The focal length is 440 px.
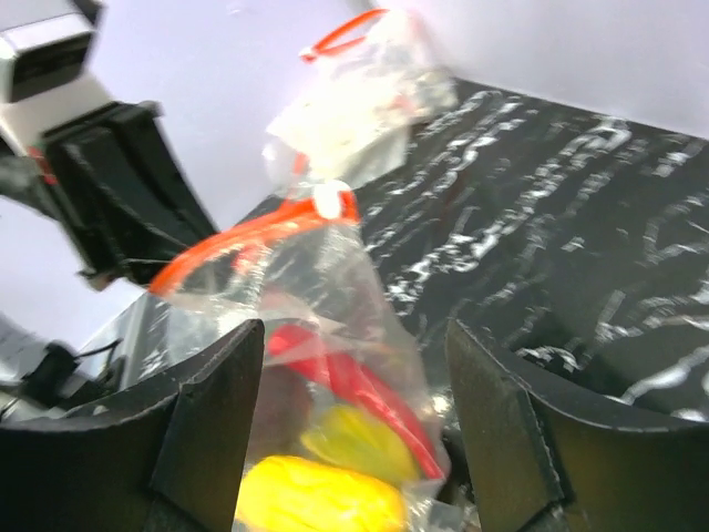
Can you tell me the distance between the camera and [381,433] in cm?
29.5

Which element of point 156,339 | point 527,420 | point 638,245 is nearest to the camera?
point 527,420

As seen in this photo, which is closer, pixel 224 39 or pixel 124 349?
pixel 224 39

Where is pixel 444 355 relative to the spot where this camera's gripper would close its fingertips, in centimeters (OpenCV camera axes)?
(7.4, 5.1, 21.5)

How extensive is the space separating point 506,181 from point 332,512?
0.36 metres

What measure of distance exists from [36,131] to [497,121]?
0.48 meters

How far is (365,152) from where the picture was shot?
67.7 cm

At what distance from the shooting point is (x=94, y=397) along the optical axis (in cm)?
67.9

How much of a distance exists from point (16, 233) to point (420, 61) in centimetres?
81.5

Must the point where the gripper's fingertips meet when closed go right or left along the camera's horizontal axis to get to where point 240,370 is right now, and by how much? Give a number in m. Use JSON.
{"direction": "left", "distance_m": 0.030}

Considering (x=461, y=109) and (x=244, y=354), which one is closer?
(x=244, y=354)

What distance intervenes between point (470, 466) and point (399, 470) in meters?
0.18

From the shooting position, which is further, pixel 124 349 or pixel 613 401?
pixel 124 349

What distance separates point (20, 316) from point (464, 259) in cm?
96.6

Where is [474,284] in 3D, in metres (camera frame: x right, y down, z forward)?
(0.105, 0.012, 0.394)

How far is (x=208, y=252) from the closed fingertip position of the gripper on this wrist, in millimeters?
106

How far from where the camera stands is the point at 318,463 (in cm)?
28.4

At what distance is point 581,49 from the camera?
0.40 m

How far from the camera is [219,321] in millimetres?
221

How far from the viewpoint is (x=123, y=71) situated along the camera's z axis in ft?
2.43

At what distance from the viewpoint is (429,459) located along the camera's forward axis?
11.29 inches

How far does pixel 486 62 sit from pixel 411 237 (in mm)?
280

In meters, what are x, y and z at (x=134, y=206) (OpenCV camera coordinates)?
(-0.119, -0.034, 0.229)

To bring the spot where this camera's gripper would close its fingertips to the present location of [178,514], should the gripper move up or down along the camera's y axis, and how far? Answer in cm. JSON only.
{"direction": "down", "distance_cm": 2.5}

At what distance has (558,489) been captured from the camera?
66 millimetres

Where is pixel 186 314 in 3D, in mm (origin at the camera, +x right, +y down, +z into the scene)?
(-90, 23, 226)

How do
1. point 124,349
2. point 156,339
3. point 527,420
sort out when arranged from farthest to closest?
point 124,349 → point 156,339 → point 527,420
